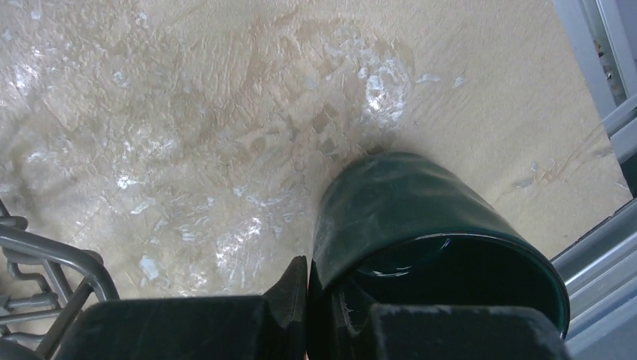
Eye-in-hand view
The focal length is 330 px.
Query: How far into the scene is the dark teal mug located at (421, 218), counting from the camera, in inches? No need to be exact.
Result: From where the picture was taken, the dark teal mug located at (421, 218) is about 4 inches away.
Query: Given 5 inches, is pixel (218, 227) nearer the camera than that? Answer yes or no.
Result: no
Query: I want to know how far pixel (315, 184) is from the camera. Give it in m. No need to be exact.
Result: Pixel (315, 184) is at a depth of 0.18 meters.
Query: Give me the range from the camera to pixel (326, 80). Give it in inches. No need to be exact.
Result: The camera is separated from pixel (326, 80) by 6 inches.
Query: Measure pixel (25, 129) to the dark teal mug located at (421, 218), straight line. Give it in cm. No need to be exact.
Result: The estimated distance from the dark teal mug located at (421, 218) to pixel (25, 129) is 17 centimeters.
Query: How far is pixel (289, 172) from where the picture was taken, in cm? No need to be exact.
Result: Pixel (289, 172) sits 17 centimeters from the camera.
